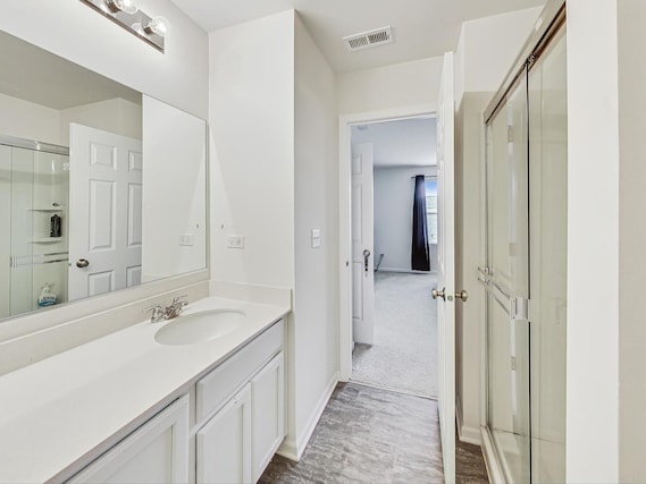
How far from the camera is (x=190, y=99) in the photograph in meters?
1.60

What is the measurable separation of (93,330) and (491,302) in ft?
6.39

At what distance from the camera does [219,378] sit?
1026mm

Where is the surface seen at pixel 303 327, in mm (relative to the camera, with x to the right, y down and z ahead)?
(-110, 517, 1634)

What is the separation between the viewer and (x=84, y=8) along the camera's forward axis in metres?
1.15

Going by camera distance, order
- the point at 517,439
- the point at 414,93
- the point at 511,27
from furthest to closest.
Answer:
the point at 414,93 → the point at 511,27 → the point at 517,439

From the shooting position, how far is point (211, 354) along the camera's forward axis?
102 cm

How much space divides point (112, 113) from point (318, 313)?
5.04 feet

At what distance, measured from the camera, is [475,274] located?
162 cm

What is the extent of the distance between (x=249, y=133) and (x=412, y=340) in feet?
8.71

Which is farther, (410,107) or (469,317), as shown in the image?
(410,107)

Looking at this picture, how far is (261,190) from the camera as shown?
62.0 inches

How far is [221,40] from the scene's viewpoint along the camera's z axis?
5.48 ft

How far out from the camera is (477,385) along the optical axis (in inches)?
63.6

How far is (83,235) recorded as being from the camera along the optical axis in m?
1.18

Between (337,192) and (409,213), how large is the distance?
4823 mm

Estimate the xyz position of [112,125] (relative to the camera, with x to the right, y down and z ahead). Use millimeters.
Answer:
(-960, -538, 1277)

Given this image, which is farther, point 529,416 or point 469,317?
point 469,317

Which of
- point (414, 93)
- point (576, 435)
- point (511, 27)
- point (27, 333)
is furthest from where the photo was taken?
point (414, 93)

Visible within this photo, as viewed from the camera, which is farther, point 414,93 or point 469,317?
point 414,93

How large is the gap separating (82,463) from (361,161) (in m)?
2.70

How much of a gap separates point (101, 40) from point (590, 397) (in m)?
1.98

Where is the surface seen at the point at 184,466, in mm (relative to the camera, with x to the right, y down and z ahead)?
(-443, 725, 885)
